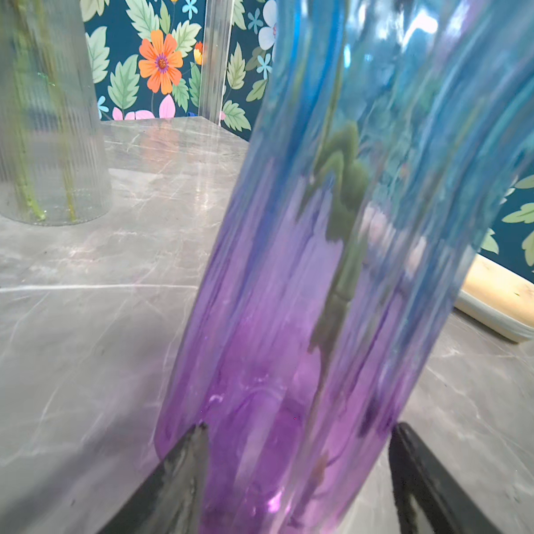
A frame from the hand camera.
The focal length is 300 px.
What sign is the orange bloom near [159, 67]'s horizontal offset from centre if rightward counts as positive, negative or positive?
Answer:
negative
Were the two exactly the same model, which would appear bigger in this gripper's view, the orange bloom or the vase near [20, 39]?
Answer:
the vase
